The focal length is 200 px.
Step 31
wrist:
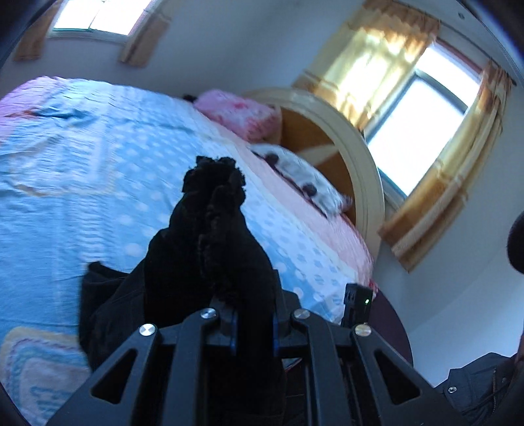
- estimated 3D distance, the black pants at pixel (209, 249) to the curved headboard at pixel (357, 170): 1.268 m
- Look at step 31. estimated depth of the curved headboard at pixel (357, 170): 1.110 m
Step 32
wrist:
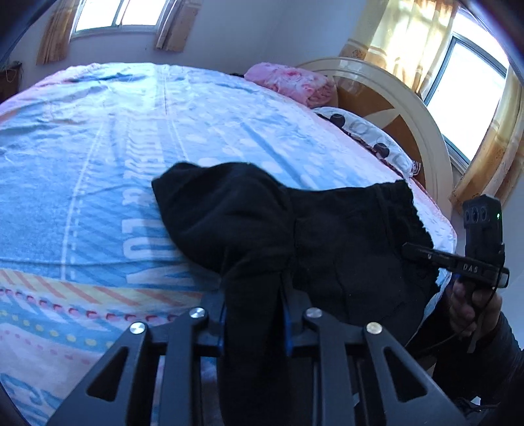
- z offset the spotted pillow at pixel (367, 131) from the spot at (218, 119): 0.437 m
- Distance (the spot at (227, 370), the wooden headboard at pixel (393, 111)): 1.408 m
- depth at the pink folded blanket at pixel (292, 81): 0.997 m
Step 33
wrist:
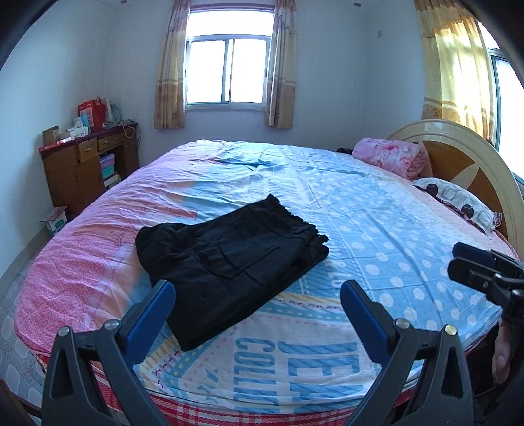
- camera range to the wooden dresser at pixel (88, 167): 1.206 m
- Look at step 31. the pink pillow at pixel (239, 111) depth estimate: 1.169 m
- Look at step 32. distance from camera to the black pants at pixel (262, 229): 0.115 m
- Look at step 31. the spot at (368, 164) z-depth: 1.056 m
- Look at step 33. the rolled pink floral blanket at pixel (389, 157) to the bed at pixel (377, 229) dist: 1.029 m
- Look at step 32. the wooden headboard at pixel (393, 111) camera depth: 0.876 m
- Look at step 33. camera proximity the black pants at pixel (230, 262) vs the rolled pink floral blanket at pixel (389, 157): The black pants
